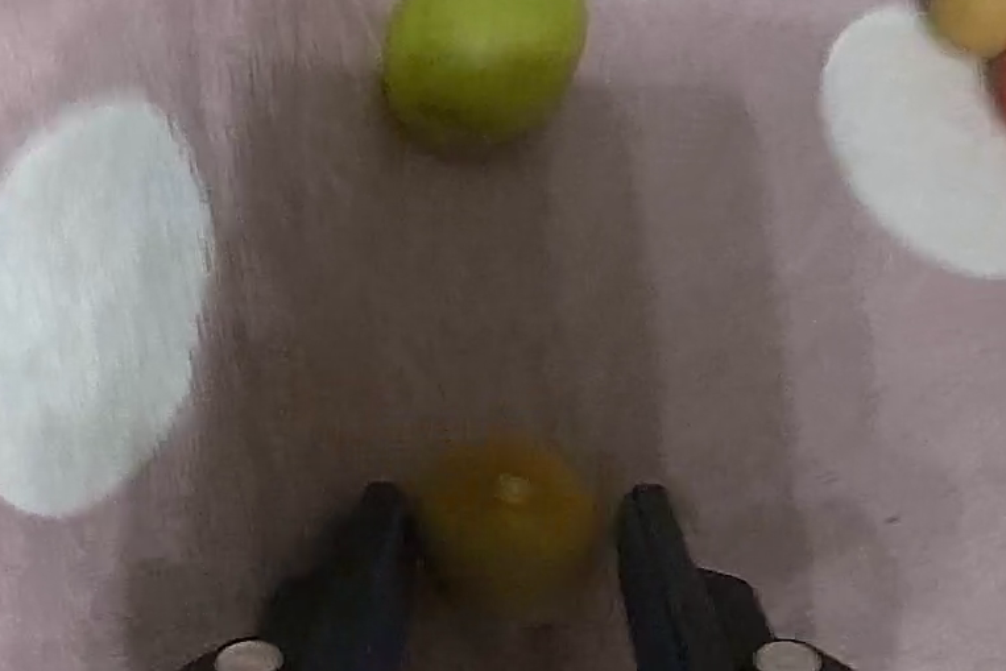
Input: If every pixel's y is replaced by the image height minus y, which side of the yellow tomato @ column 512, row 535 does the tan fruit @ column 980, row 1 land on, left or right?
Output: right
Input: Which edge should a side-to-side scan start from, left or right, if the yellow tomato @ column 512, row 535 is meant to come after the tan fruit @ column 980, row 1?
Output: right
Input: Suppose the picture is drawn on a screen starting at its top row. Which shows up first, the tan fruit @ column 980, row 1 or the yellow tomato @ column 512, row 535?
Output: the tan fruit
